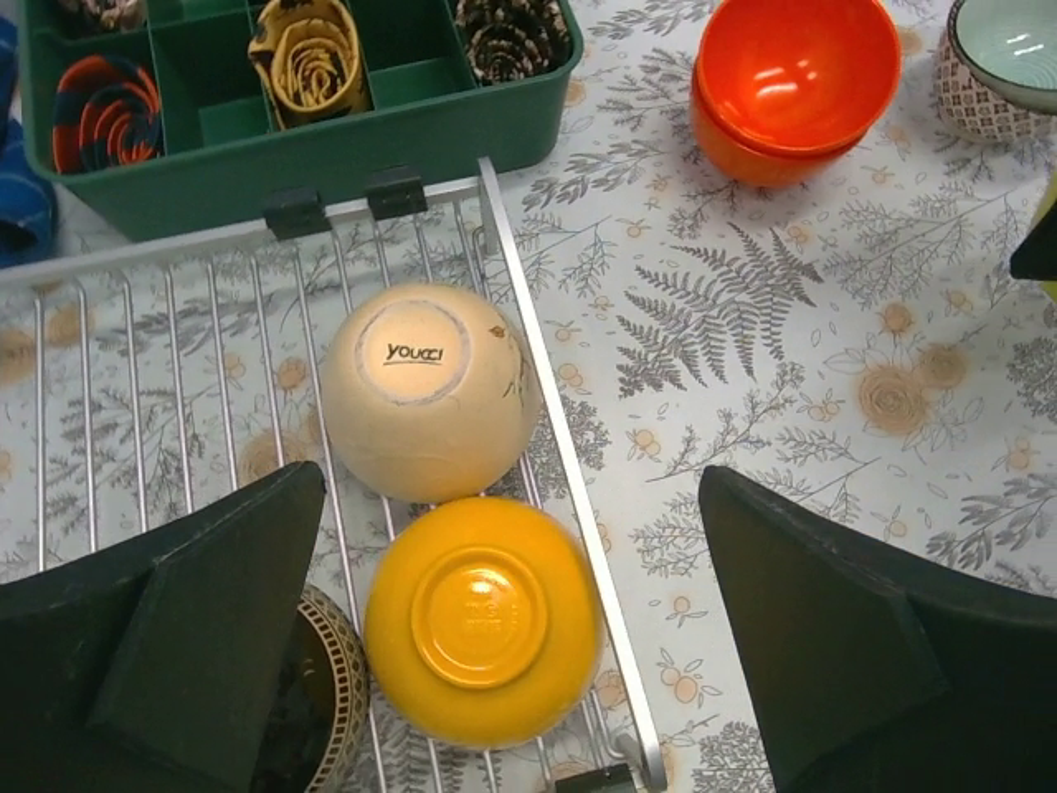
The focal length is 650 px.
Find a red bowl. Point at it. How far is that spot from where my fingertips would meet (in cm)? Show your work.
Where the fingertips would meet: at (509, 481), depth ≈ 14.9 cm
Red bowl: at (796, 68), depth ≈ 39.4 cm
Ahead = object depth − fingertip depth = 39.4 − 14.9 = 24.5 cm
Right of the fingertips ≈ 17.5 cm
Down from the fingertips ≈ -22.3 cm
Straight-line distance = √(ahead² + right² + down²) = √(24.5² + 17.5² + (-22.3)²) = 37.5 cm
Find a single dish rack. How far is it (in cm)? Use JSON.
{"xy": [532, 331], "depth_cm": 29.1}
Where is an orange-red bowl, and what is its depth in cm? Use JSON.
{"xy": [744, 152], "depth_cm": 37.5}
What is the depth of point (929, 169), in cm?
44.0
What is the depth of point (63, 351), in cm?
38.6
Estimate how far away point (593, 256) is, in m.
0.41
